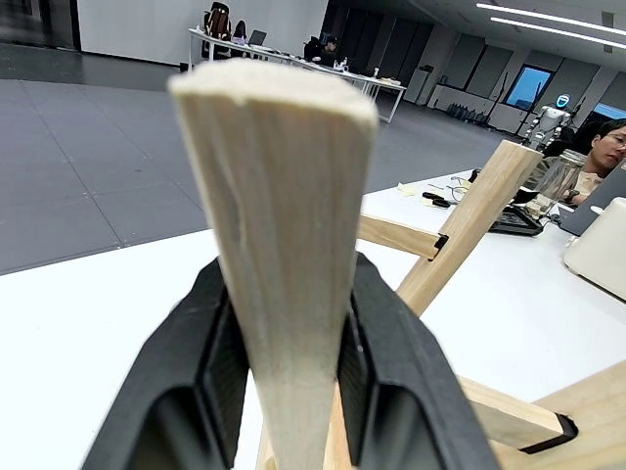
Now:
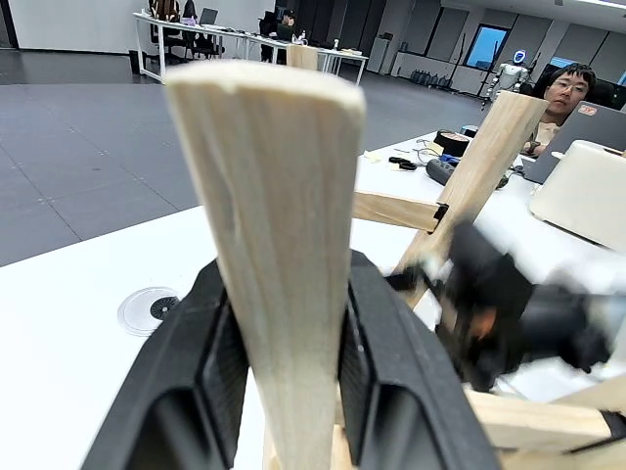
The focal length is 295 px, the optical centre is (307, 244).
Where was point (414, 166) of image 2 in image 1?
[447, 204]
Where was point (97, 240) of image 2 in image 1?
[149, 249]
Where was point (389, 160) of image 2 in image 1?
[423, 195]
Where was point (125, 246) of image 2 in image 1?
[173, 257]
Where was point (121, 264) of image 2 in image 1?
[169, 275]
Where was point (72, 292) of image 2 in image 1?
[125, 296]
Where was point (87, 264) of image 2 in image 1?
[139, 271]
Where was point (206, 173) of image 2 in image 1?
on the gripper
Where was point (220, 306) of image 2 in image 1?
on the gripper
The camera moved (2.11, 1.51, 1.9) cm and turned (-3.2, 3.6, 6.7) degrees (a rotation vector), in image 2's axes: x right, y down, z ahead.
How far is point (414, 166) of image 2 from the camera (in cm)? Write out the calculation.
In image 1: (447, 204)
Lens distortion: small
With the camera's turn undone = (447, 204) rotated by (3.2, -3.6, -6.7) degrees = (420, 174)
Shift in y = 174 − 166 = 8 px, too small to triangulate
Depth ≈ 78.5 cm
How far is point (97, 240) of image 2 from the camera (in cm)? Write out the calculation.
In image 1: (149, 249)
Lens distortion: small
With the camera's turn undone = (149, 249) rotated by (3.2, -3.6, -6.7) degrees = (125, 253)
Shift in x = 125 − 97 = 28 px
Pixels from centre = 125 − 307 = -182 px
Depth = (focal length × move right − pixels from centre × move ahead) / shift = (295 × 2.11 − (-182) × 1.9) / 28 = (622.45 − (-345.8)) / 28 = 968.25 / 28 = 34.6 cm
